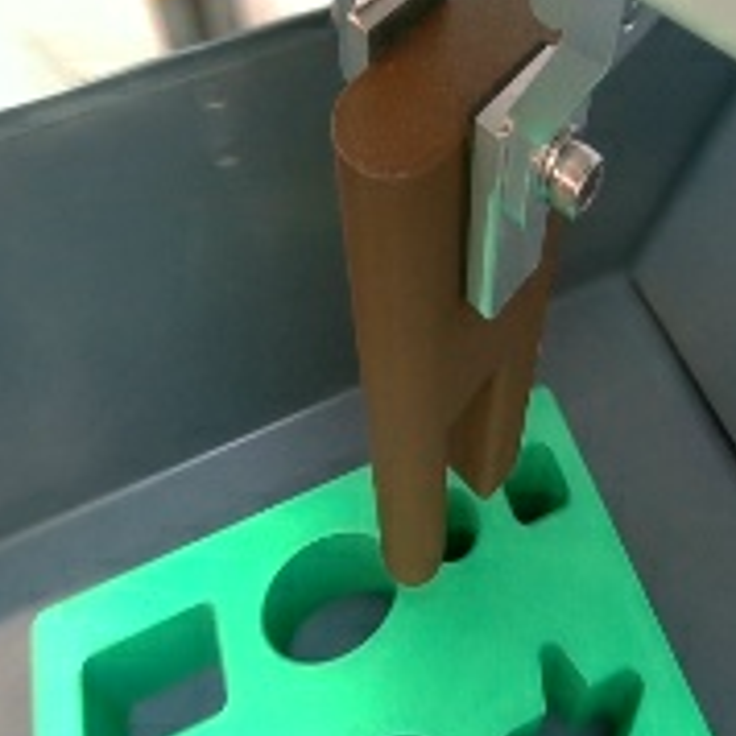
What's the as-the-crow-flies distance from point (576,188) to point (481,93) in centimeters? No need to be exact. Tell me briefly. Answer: Between point (576,188) and point (481,93), the distance is 2 centimeters.
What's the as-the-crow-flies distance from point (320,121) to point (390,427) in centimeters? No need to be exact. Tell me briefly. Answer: Between point (320,121) and point (390,427), the distance is 17 centimeters.
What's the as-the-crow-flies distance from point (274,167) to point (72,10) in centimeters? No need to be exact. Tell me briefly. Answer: Between point (274,167) and point (72,10), the distance is 16 centimeters.
